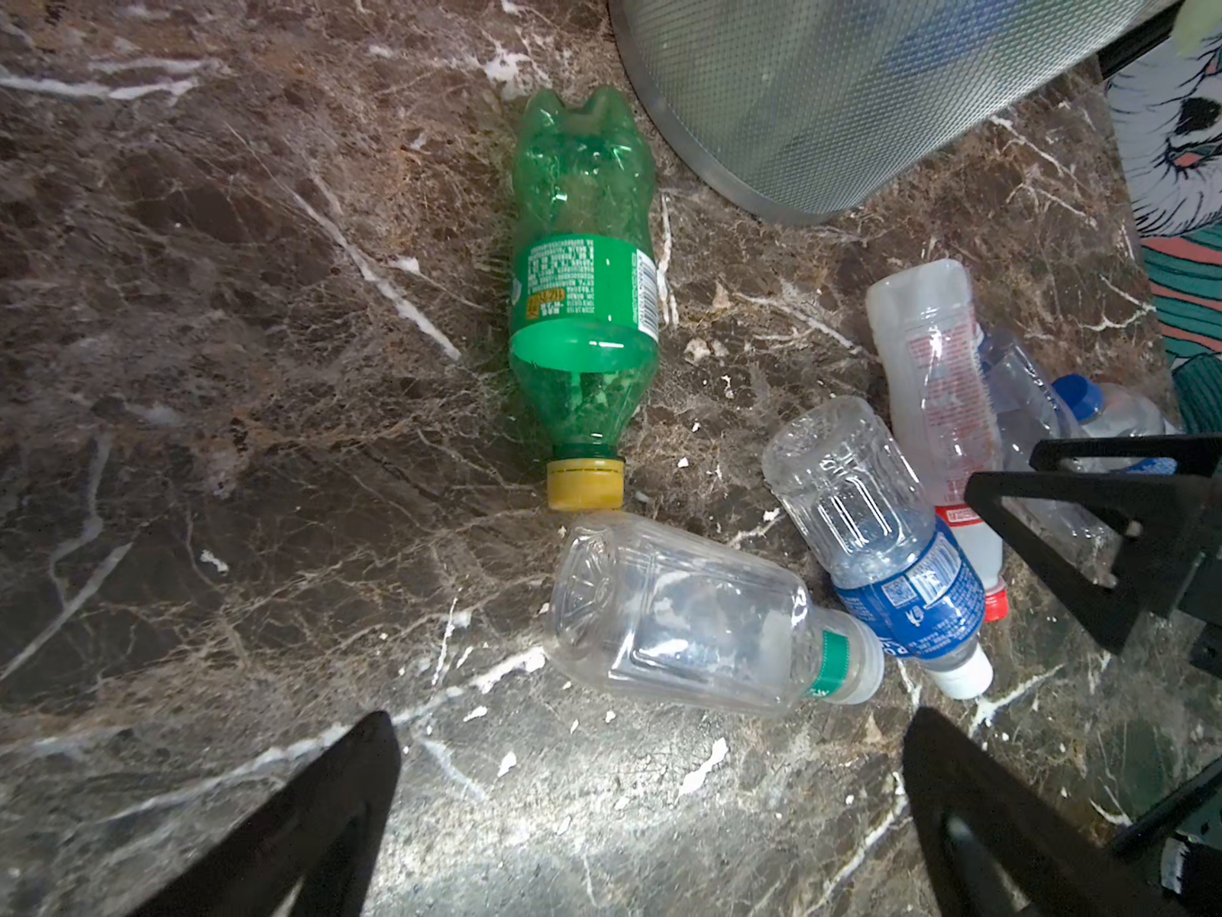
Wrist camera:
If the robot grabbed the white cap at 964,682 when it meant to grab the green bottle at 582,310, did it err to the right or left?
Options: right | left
right

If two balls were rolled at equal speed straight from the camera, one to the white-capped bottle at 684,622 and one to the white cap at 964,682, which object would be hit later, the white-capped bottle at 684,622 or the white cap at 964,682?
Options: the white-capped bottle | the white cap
the white cap

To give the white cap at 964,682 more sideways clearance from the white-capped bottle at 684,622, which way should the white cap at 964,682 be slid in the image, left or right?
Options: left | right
right

